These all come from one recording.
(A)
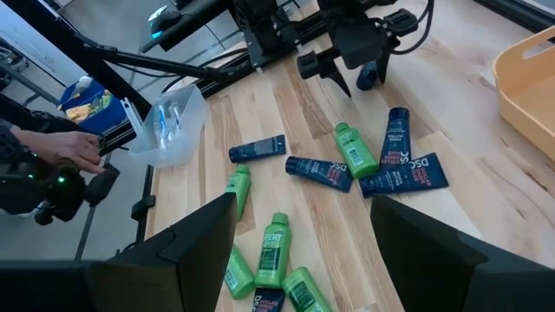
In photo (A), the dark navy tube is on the right.
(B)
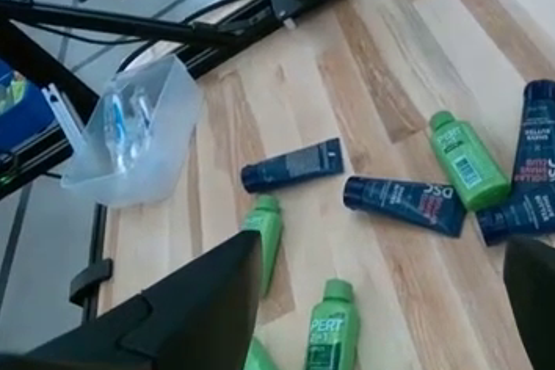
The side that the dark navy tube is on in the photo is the right.
